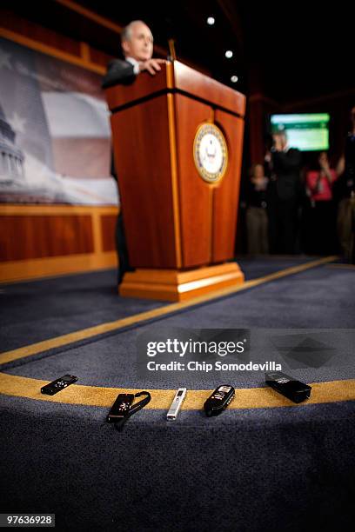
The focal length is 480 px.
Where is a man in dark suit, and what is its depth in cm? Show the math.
Pixel: (128, 75)
Edge pixels: (117, 281), (136, 20)
Span in pixels = sqrt((136 - 117)**2 + (281 - 20)**2) = 262 px
Real span ~ 155.8 cm
Distance = focal length * real span / span in pixels = 480 * 155.8 / 262 = 285.4 cm
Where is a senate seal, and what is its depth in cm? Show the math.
Pixel: (210, 152)
Edge pixels: (207, 123), (213, 182)
Span in pixels = sqrt((213 - 207)**2 + (182 - 123)**2) = 59 px
Real span ~ 36.0 cm
Distance = focal length * real span / span in pixels = 480 * 36.0 / 59 = 292.9 cm
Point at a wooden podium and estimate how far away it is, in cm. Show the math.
Pixel: (176, 181)
Edge pixels: (172, 63), (181, 299)
Span in pixels = sqrt((181 - 172)**2 + (299 - 63)**2) = 236 px
Real span ~ 137.7 cm
Distance = focal length * real span / span in pixels = 480 * 137.7 / 236 = 280.1 cm
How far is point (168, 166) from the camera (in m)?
2.63
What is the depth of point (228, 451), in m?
1.49
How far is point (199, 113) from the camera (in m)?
2.73
